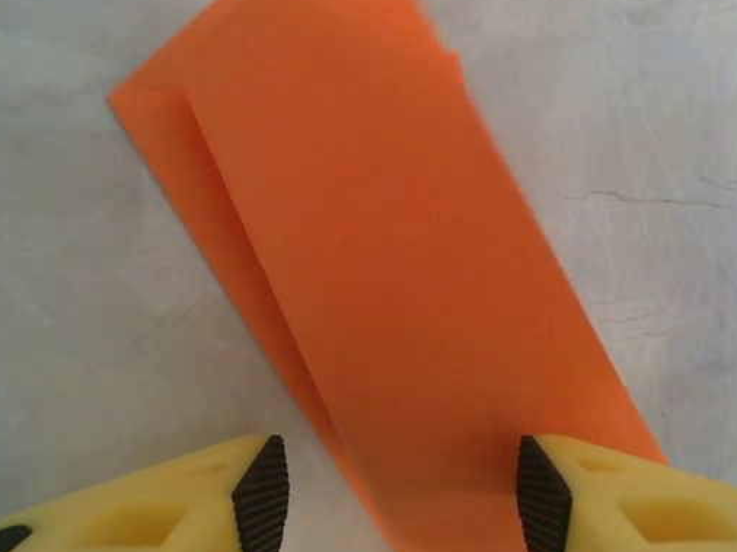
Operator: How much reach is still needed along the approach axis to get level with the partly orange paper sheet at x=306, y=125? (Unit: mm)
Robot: 20 millimeters
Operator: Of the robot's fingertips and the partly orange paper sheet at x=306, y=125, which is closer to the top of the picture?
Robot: the partly orange paper sheet at x=306, y=125
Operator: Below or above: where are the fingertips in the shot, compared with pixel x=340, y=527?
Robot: above
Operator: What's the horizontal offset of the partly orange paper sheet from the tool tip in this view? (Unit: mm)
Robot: left: 15 millimeters
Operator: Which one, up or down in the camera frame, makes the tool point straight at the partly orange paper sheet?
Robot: up
